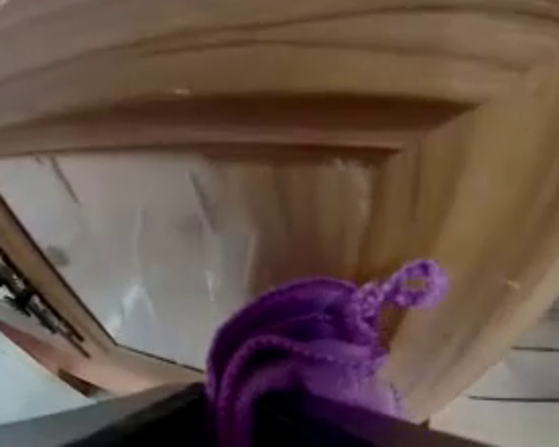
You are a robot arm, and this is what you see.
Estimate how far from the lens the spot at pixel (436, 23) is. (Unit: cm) Approximately 7.2 centimetres.
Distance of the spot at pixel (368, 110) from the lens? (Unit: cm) Approximately 8.9 centimetres.
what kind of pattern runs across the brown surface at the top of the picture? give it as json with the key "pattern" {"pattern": "wood grain"}
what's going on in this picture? a bunched-up purple cloth with a small loop is at the bottom, in front of a wooden frame around a shiny panel.
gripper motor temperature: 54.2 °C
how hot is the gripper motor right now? the gripper motor is at 54.2 °c.
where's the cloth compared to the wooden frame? the cloth is in front of the wooden frame, near the bottom of the view.
